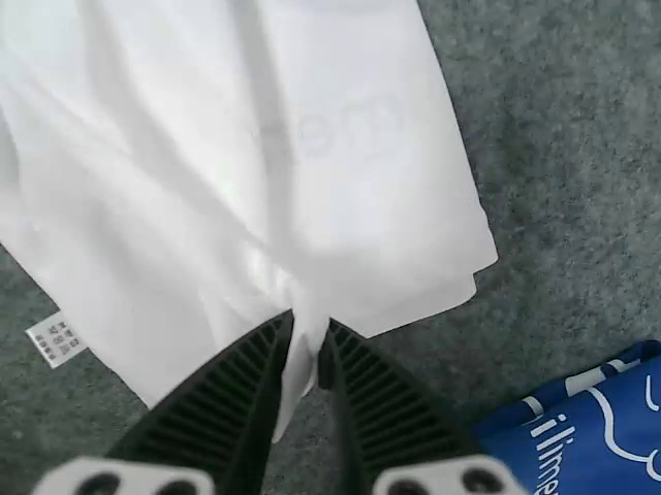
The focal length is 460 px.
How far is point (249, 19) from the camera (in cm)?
14.3
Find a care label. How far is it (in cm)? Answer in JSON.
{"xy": [52, 341], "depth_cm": 15.6}
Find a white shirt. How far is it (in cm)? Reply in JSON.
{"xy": [259, 156], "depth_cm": 14.9}
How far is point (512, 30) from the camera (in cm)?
16.9
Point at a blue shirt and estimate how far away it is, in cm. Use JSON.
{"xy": [589, 434], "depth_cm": 20.2}
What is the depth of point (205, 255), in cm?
15.1
